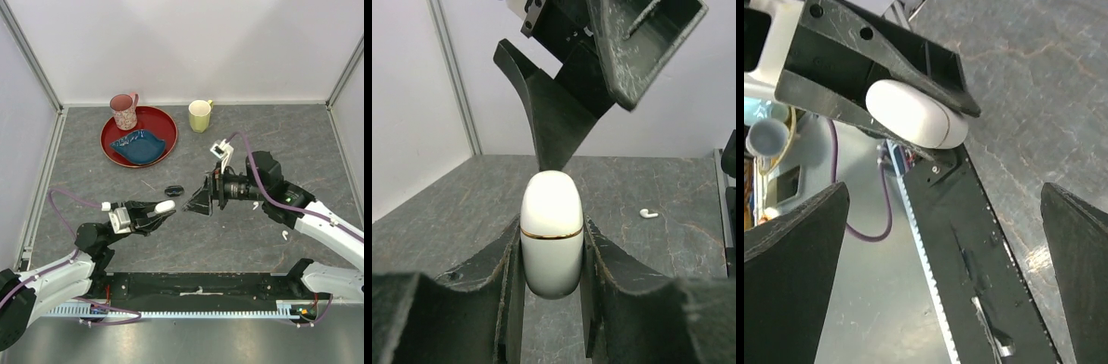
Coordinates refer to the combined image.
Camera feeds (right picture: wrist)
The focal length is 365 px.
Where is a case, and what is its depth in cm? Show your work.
Position in the image: (918, 114)
Edge pixels: (868, 90), (961, 144)
Size in pixels = sqrt((961 - 868)^2 + (144 - 90)^2) = 108 px
Real size: about 5.6 cm
Distance from the camera = focal length * real size / size in pixels = 365 * 5.6 / 108 = 18.9 cm
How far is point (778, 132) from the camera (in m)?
0.80
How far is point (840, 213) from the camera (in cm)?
13.8
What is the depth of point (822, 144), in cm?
75.7
